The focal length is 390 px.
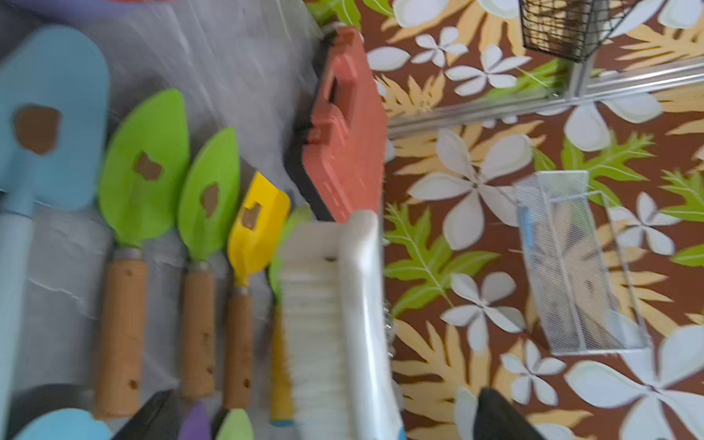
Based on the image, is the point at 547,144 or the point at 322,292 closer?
the point at 322,292

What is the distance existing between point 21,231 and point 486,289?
743 mm

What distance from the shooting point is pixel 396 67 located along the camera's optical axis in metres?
0.738

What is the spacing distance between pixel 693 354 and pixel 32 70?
34.18 inches

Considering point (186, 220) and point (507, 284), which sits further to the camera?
point (507, 284)

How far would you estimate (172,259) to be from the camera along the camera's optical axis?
28.0cm

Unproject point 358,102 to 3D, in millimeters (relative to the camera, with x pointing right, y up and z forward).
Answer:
(8, 155, 536)

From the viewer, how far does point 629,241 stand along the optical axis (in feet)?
2.343

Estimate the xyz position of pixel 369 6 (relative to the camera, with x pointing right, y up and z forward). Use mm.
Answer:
(26, 315, 596)

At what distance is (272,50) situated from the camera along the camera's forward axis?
0.440m

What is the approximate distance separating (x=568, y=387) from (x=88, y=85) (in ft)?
2.560

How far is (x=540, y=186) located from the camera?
666mm

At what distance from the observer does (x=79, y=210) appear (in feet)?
0.711

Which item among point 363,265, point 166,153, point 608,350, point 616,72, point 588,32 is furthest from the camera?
point 616,72

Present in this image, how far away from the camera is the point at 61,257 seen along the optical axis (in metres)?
0.206

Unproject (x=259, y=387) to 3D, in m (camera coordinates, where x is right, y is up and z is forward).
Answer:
(-0.089, -0.148, 0.372)

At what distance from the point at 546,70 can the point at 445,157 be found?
24.8 cm

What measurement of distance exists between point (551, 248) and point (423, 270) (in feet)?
0.790

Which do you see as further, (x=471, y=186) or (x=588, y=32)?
(x=471, y=186)

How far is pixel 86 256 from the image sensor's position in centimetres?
21.9

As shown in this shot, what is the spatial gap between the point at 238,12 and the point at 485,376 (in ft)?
2.263

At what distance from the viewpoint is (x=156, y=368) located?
10.35 inches

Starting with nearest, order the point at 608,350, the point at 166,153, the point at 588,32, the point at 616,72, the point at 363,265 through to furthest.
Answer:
the point at 363,265 < the point at 166,153 < the point at 588,32 < the point at 608,350 < the point at 616,72
